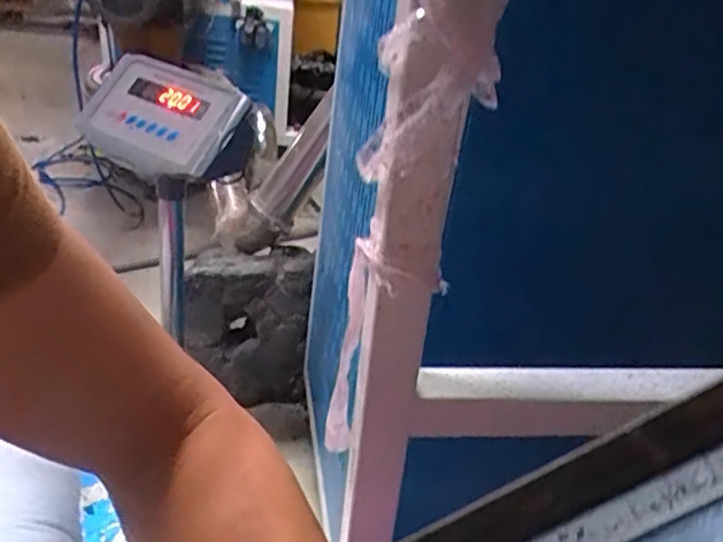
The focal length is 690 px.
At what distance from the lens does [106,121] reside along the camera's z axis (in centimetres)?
96.1

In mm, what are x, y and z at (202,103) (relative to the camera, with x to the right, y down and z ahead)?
(-215, -227, 931)

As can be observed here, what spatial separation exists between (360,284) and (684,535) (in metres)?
0.301

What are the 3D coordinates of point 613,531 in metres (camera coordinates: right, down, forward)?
(0.087, 0.090, 0.237)

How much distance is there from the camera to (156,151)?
0.934 m

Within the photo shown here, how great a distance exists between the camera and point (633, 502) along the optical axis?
0.780 ft

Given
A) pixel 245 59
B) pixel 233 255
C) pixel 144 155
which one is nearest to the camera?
pixel 144 155

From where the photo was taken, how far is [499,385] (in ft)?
1.773

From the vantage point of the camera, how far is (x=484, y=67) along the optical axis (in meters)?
0.394

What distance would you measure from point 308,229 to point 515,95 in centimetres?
208.7

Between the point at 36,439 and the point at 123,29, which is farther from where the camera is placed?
the point at 123,29

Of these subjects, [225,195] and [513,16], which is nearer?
[513,16]

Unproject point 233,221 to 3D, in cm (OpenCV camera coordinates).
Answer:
(-29.6, -11.6, 158.9)

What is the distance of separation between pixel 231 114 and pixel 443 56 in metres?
0.612

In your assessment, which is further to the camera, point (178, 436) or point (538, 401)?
point (538, 401)

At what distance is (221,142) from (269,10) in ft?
6.598

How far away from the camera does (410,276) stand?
0.459 metres

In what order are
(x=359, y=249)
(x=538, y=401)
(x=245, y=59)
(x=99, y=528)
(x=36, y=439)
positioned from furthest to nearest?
(x=245, y=59)
(x=99, y=528)
(x=538, y=401)
(x=359, y=249)
(x=36, y=439)

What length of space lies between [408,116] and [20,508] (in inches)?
28.87

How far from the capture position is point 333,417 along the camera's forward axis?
553 mm

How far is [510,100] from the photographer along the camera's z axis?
0.383 meters

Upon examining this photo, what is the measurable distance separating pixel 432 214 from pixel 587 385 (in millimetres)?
229

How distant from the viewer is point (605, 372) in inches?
22.78
